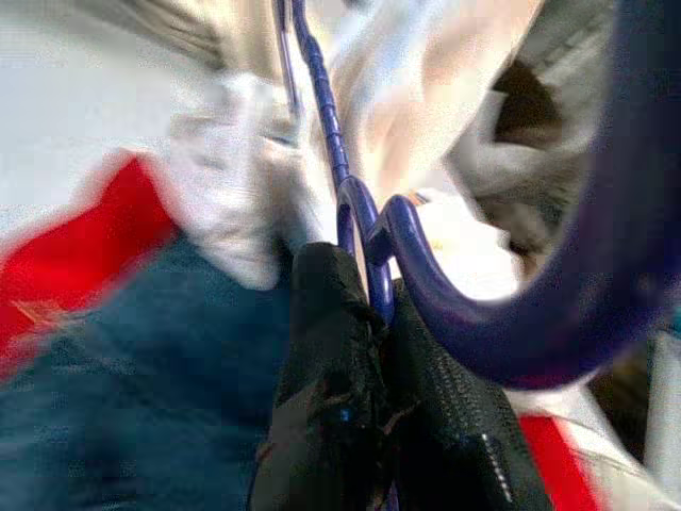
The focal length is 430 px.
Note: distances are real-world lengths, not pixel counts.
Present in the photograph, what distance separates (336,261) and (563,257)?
0.040 metres

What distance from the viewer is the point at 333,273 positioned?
0.249 ft

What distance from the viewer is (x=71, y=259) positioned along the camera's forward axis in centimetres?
19.5

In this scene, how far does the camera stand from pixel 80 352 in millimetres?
155

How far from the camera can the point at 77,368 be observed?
5.80 inches

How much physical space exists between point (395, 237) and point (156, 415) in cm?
11.9

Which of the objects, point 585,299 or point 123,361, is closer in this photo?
point 585,299

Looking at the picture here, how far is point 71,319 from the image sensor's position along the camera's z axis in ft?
0.549

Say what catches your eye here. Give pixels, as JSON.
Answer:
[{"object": "blue hanger", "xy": [500, 319]}]

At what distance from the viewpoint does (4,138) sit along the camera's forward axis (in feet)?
0.740

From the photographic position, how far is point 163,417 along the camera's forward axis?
0.150m

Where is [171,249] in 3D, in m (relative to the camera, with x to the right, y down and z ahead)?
(-0.087, -0.001, 0.222)

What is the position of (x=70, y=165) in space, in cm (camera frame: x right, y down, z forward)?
(-15.4, -4.9, 24.3)

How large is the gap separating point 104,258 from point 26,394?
0.087m

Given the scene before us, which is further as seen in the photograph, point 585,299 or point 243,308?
point 243,308

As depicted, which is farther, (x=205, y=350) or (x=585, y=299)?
(x=205, y=350)

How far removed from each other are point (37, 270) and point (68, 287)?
0.014 m

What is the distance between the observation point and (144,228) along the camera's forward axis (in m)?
0.223
